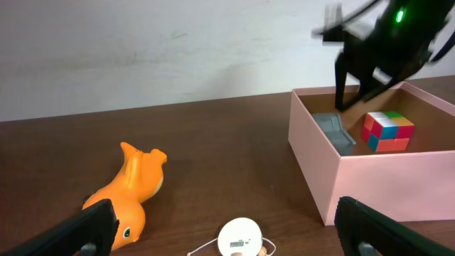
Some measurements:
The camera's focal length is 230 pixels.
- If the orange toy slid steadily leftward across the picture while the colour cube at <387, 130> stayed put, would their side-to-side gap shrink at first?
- No
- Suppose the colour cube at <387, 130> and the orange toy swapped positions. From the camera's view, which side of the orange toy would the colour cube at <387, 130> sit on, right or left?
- Left
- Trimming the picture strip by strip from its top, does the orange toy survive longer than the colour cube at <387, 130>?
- Yes
